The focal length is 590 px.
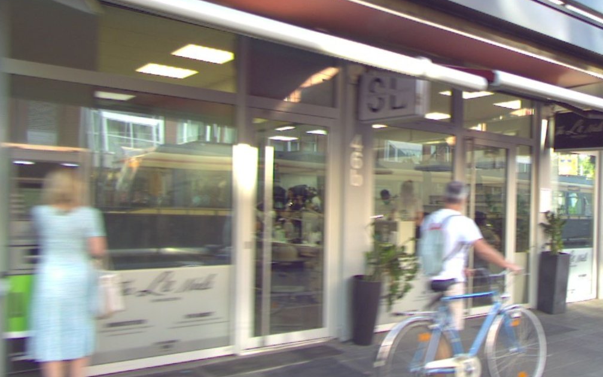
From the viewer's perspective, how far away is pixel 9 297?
445 cm

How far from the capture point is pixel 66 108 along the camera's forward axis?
18.2ft

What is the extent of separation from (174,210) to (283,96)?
4.82 ft

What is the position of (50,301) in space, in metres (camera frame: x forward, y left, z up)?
(4.17, 1.62, -0.72)

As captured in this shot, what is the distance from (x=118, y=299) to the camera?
14.0 ft

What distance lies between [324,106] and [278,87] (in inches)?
19.7

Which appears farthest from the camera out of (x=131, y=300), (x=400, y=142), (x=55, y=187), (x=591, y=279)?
(x=400, y=142)

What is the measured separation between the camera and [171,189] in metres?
5.21

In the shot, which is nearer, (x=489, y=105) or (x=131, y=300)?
(x=131, y=300)

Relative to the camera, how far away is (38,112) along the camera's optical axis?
17.8 feet

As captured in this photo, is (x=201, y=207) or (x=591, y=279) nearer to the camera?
(x=201, y=207)

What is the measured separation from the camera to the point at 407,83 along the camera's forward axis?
5.52 m

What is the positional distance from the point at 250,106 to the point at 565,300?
5005 mm

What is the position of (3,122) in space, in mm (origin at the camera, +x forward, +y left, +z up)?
(5296, 2395, 514)

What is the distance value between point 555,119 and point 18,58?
6.44 meters

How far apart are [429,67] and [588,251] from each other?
19.3ft

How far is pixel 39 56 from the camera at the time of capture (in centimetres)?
546

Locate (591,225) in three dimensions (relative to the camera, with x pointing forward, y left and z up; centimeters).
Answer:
(875, -455, -56)

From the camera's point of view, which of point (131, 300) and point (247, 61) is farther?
point (247, 61)

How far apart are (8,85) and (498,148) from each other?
6.28 meters

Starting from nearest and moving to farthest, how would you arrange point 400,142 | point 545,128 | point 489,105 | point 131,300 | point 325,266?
point 131,300 → point 325,266 → point 545,128 → point 489,105 → point 400,142

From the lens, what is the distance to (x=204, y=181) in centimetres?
538

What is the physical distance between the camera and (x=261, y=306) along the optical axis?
8.75 metres
